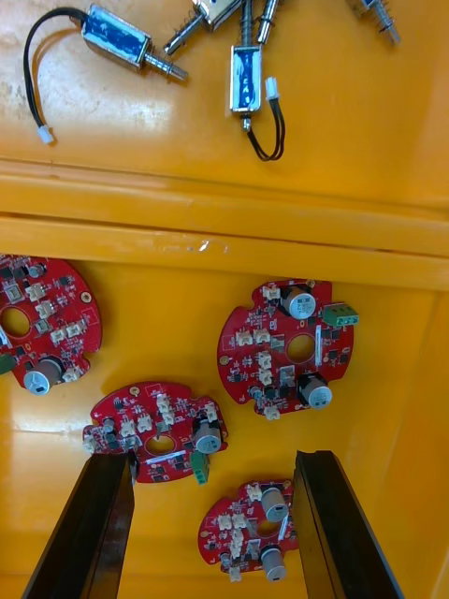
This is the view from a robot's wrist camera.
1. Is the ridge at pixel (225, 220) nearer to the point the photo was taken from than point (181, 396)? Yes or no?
yes
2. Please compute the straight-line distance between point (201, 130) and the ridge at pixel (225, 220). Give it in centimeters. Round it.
8 centimeters
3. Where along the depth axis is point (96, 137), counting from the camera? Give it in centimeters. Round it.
20 centimeters
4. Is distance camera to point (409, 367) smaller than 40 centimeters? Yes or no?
yes
